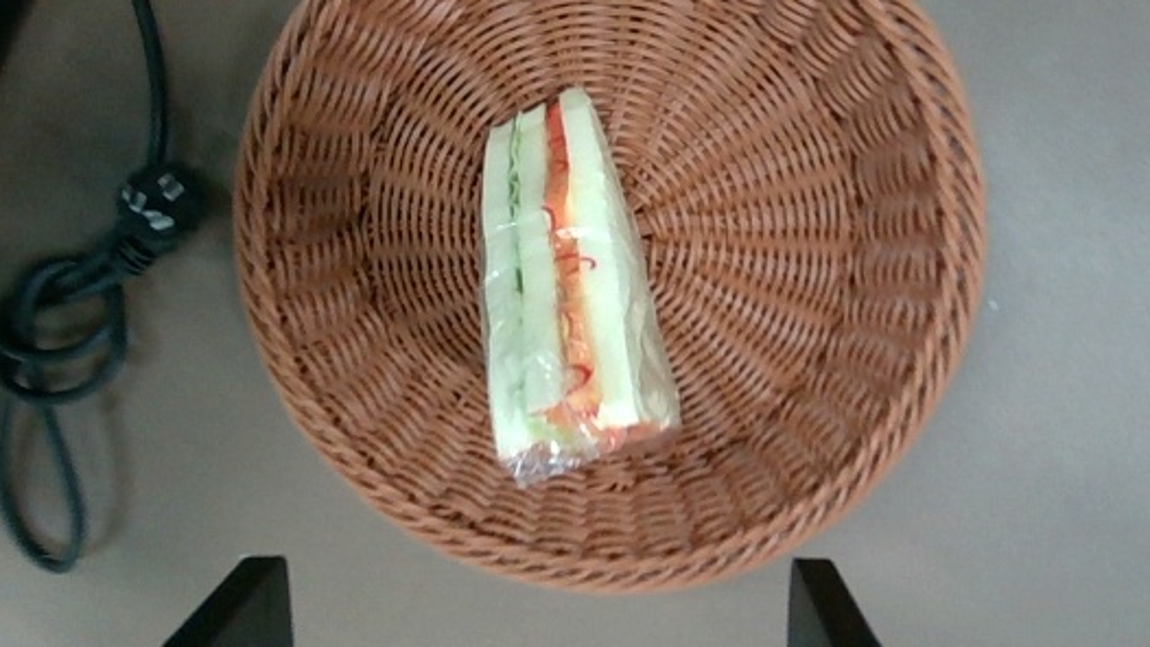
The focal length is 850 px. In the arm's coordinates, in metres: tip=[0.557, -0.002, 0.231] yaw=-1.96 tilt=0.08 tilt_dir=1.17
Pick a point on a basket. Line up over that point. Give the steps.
Basket: at (775, 90)
Where the gripper would land: (597, 408)
Offset right in the image ≈ 0.065 m
Offset up in the image ≈ 0.105 m
Image right, in the arm's axes = (cos(yaw), sin(yaw)) = (cos(-1.96), sin(-1.96)) = (-0.379, -0.925)
Image up, in the arm's axes = (-sin(yaw), cos(yaw)) = (0.925, -0.379)
Move = offset right * image right + offset up * image up = 0.065 * (-0.379, -0.925) + 0.105 * (0.925, -0.379) = (0.072, -0.100) m
Goal = tip + move = (0.557, -0.002) + (0.072, -0.100) = (0.629, -0.102) m
Distance to move = sqrt(0.072^2 + (-0.100)^2) = 0.123 m
Already lined up (within 0.02 m)? 0.123 >= 0.02, so no
